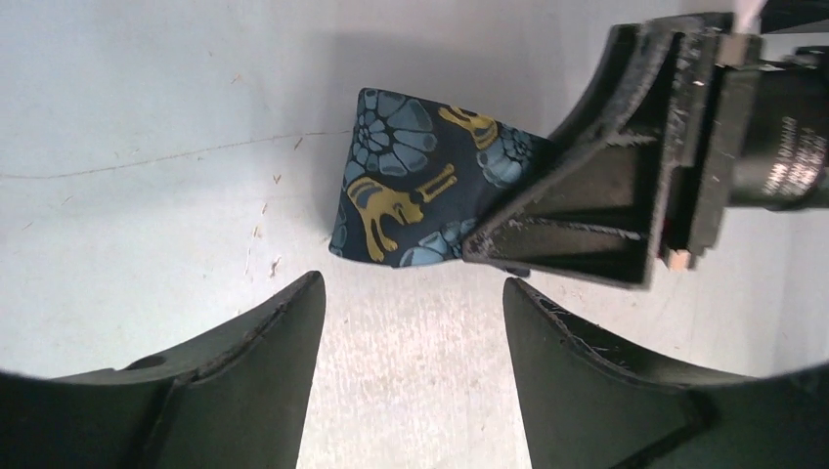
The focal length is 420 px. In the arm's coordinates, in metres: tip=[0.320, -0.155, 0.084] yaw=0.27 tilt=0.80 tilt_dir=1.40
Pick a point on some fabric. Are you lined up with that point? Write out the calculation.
Fabric: pixel (439, 160)
Spot straight below the gripper: (376, 262)
Gap right in the picture ≈ 0.024 m
Gap up in the picture ≈ 0.043 m
Picture right, in the arm's axes = (cos(yaw), sin(yaw)) = (cos(0.27), sin(0.27)) = (0.964, 0.267)
Picture up, in the arm's axes = (-sin(yaw), cos(yaw)) = (-0.267, 0.964)
Move = gap right × picture right + gap up × picture up = 0.024 × (0.964, 0.267) + 0.043 × (-0.267, 0.964) = (0.012, 0.048) m
Goal = tip + move = (0.320, -0.155) + (0.012, 0.048) = (0.332, -0.107) m
Distance to move = √(0.012² + 0.048²) = 0.049 m
Lined up (within 0.02 m)? 0.049 ≥ 0.02, so no
